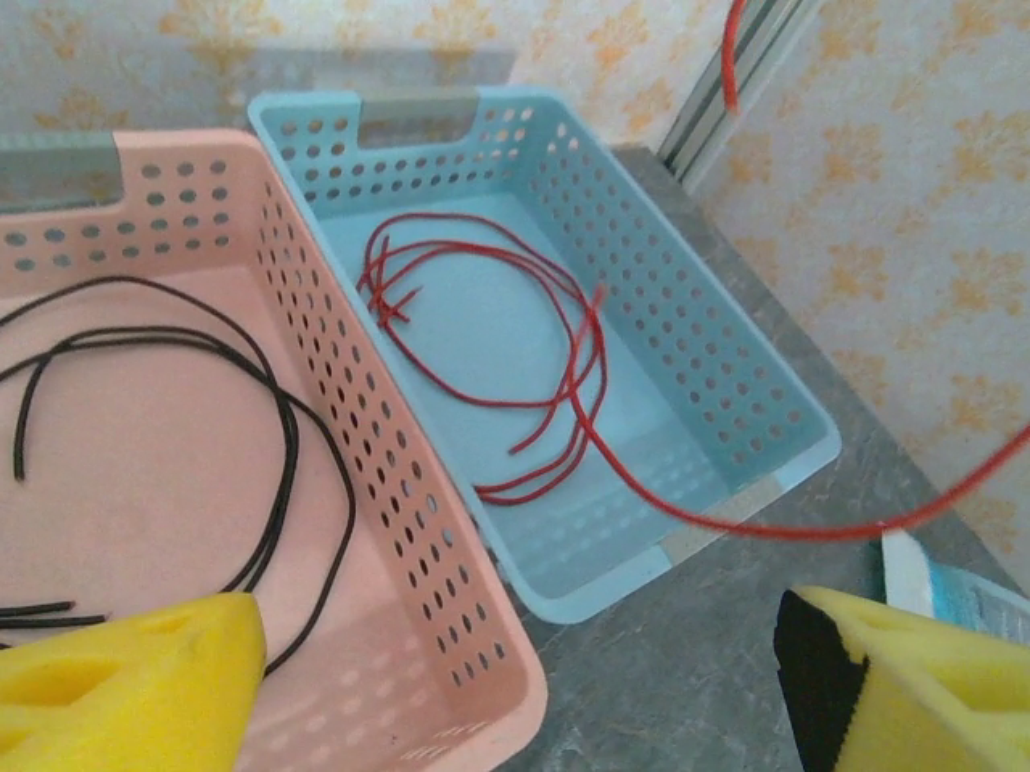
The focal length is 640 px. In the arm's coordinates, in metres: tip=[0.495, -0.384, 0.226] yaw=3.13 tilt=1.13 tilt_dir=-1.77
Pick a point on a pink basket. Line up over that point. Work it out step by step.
Pink basket: at (411, 531)
Spot straight below the gripper: (332, 768)
Error right in the picture ≈ 0.013 m
Error up in the picture ≈ 0.083 m
Picture right, in the arm's axes = (cos(yaw), sin(yaw)) = (cos(3.13), sin(3.13)) = (-1.000, 0.012)
Picture up, in the arm's axes = (-sin(yaw), cos(yaw)) = (-0.012, -1.000)
Move = error right × picture right + error up × picture up = 0.013 × (-1.000, 0.012) + 0.083 × (-0.012, -1.000) = (-0.014, -0.083) m
Goal = tip + move = (0.495, -0.384) + (-0.014, -0.083) = (0.481, -0.467) m
Length of the move = √((-0.014)² + (-0.083)²) = 0.084 m
Lined up already (within 0.02 m)? 0.084 ≥ 0.02, so no
